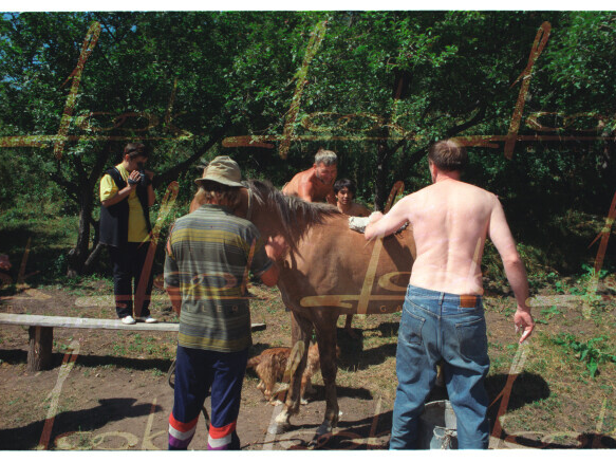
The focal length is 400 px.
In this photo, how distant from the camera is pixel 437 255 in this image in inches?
89.5

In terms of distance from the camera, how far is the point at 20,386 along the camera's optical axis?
391 centimetres

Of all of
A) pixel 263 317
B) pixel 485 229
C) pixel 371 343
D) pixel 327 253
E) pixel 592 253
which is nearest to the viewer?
pixel 485 229

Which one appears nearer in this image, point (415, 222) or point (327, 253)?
point (415, 222)

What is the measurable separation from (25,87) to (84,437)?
4.42m

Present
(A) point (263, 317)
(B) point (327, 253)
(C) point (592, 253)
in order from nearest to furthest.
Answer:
(B) point (327, 253) < (A) point (263, 317) < (C) point (592, 253)

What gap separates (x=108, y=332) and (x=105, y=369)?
37.1 inches

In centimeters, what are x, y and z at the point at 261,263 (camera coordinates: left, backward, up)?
(28, -244, -20)

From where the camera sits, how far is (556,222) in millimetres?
7736

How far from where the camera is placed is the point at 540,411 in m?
3.51

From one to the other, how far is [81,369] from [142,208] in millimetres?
1797

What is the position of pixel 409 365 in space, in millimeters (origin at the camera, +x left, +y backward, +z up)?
(-584, -2316, -772)

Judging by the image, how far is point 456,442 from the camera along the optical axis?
2460mm

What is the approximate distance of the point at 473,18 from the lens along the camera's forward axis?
5.11m

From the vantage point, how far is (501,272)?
7.31 metres

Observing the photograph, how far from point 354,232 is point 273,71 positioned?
121 inches

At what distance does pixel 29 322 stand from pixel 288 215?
296 cm

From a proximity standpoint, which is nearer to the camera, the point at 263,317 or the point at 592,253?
the point at 263,317

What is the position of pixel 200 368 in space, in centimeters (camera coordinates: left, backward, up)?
(62, -235, -79)

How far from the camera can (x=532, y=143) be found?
23.4 feet

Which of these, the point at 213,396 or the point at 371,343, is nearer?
the point at 213,396

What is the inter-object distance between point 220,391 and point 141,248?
7.94ft

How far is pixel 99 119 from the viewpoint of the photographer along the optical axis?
5.38 metres
